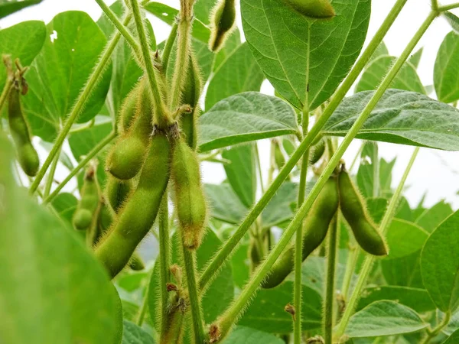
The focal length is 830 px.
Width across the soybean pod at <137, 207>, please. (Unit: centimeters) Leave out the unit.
1

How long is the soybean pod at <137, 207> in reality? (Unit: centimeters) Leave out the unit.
5

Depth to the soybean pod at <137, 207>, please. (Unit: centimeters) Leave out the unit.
29

